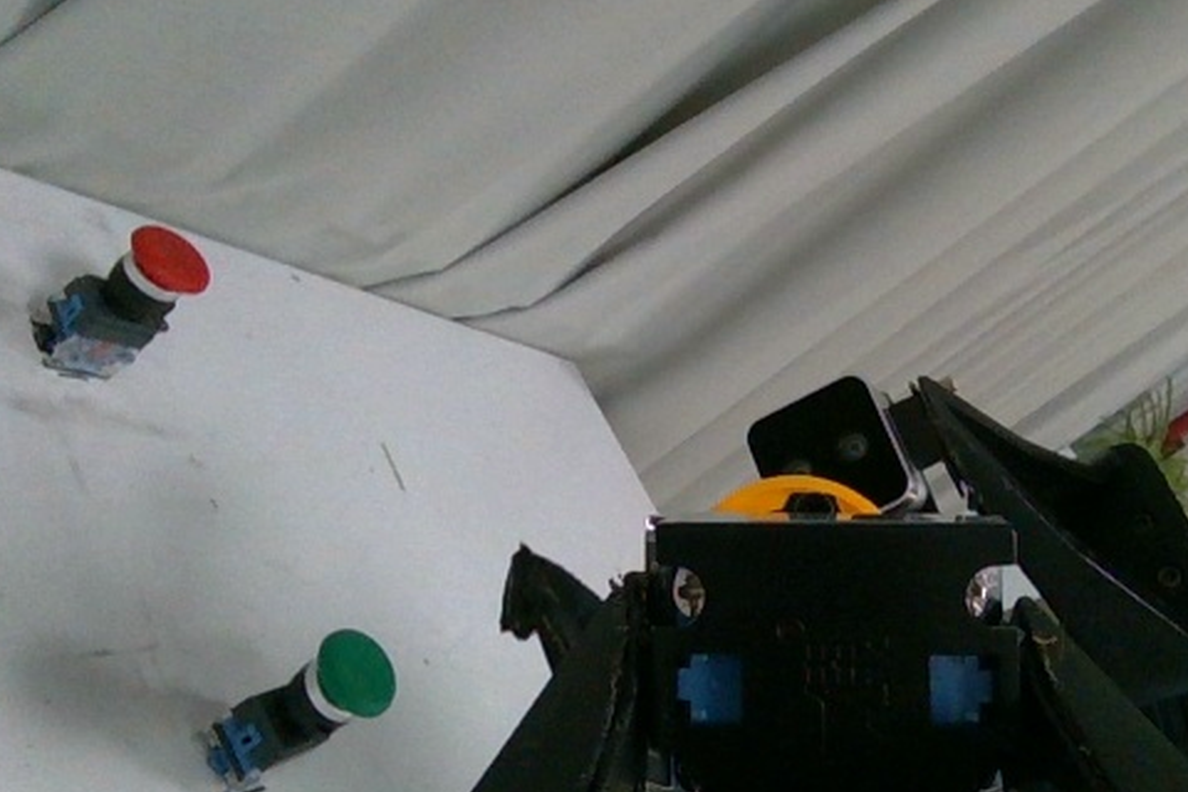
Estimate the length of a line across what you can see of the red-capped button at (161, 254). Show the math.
Actual span: about 3.7 cm
Opposite edges: (136, 229), (197, 290)
Span in pixels = sqrt((197 - 136)^2 + (290 - 229)^2) = 86 px
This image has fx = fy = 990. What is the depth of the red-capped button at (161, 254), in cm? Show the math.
Depth = focal length * actual span / span in pixels = 990 * 3.7 / 86 = 42.6 cm
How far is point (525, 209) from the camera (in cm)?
73.7
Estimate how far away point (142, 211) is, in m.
0.57
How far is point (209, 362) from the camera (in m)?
0.55
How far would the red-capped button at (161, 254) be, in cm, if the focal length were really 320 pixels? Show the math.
Depth = focal length * actual span / span in pixels = 320 * 3.7 / 86 = 13.8 cm
